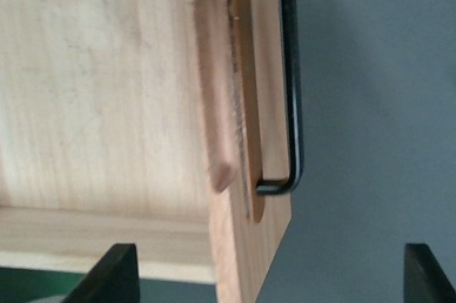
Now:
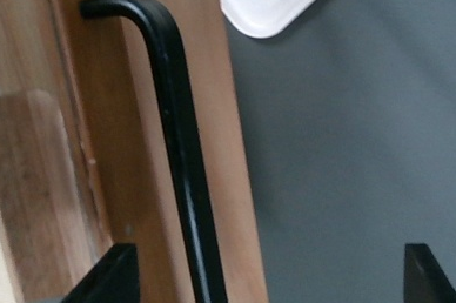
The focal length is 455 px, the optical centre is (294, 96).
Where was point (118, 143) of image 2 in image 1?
[244, 12]
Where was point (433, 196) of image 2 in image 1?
[399, 118]
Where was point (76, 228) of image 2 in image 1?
[225, 57]
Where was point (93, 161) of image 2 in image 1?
[236, 18]
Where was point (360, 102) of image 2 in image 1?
[347, 43]
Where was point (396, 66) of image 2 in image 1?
[378, 14]
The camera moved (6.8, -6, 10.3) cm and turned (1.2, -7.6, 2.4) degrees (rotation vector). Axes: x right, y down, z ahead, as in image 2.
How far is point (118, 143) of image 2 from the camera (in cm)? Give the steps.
Match in image 1: (244, 12)
Lens distortion: small
Without the rotation = (244, 12) rotated by (-1.2, 7.6, -2.4) degrees = (301, 23)
Disparity in x = 301 - 118 = 183 px
Pixels from centre = 301 - 294 = 7 px
Depth = (focal length * move right - pixels from centre * move ahead) / disparity = (455 * 6.8 - 7 * 10.3) / 183 = (3094 - 72.1) / 183 = 3021.9 / 183 = 16.5 cm
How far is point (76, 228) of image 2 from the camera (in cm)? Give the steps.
Match in image 1: (225, 57)
Lens distortion: small
Without the rotation = (225, 57) rotated by (-1.2, 7.6, -2.4) degrees = (285, 69)
Disparity in x = 285 - 76 = 209 px
Pixels from centre = 285 - 294 = -9 px
Depth = (focal length * move right - pixels from centre * move ahead) / disparity = (455 * 6.8 - (-9) * 10.3) / 209 = (3094 - (-92.7)) / 209 = 3186.7 / 209 = 15.2 cm
